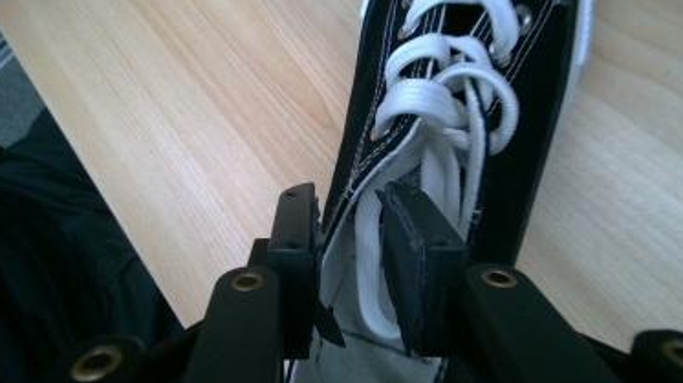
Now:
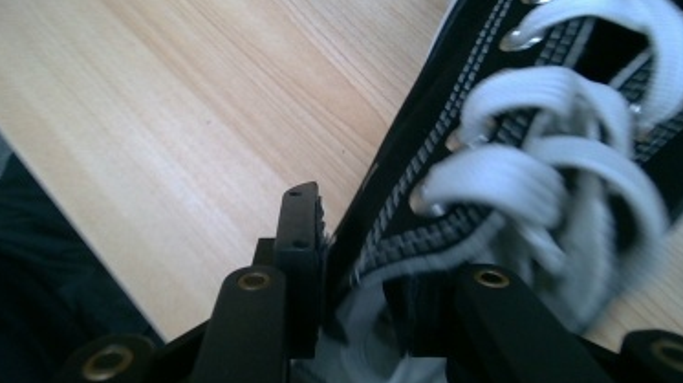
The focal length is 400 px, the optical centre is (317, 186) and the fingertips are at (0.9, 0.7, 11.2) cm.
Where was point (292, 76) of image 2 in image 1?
[260, 62]
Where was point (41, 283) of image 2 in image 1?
[47, 220]
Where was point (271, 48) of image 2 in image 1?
[248, 40]
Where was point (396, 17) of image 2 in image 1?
[341, 25]
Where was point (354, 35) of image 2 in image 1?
[310, 36]
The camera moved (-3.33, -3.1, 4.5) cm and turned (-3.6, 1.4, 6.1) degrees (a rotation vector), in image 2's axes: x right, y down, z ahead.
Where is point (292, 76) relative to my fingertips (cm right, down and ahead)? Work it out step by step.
Match in image 1: (260, 62)
Lens distortion: small
Without the rotation = (260, 62) rotated by (3.6, -1.4, -6.1) degrees = (234, 41)
Shift in x = 234 - 292 = -58 px
Pixels from centre = 234 - 317 = -83 px
Depth = (focal length * move right - pixels from centre * move ahead) / shift = (400 * (-3.33) - (-83) * 4.5) / (-58) = (-1332 - (-373.5)) / (-58) = -958.5 / (-58) = 16.5 cm
Right of the camera = (x - centre x) * depth / focal length = (292 - 317) * 16.5 / 400 = -1.0 cm
Down from the camera = (y - centre y) * depth / focal length = (76 - 186) * 16.5 / 400 = -4.5 cm
Offset = (right, down, depth) - fingertips = (-1.0, -4.5, 16.5) - (0.9, 0.7, 11.2) = (-1.9, -5.2, 5.3) cm
Is that point where the fingertips would close? no
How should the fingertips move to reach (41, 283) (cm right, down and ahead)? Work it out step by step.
Match in image 1: (47, 220)
Lens distortion: small
Without the rotation = (47, 220) rotated by (3.6, -1.4, -6.1) degrees = (38, 224)
Shift in y = 224 - 283 = -59 px
Pixels from centre = 224 - 186 = 38 px
Depth = (focal length * move down - pixels from centre * move ahead) / shift = (400 * (-3.1) - 38 * 4.5) / (-59) = (-1240 - 171) / (-59) = -1411 / (-59) = 23.9 cm
Right of the camera ≈ -16.7 cm
Down from the camera ≈ 5.8 cm
Offset = (right, down, depth) - fingertips = (-16.7, 5.8, 23.9) - (0.9, 0.7, 11.2) = (-17.6, 5.1, 12.7) cm
Is that point where the fingertips would close? no
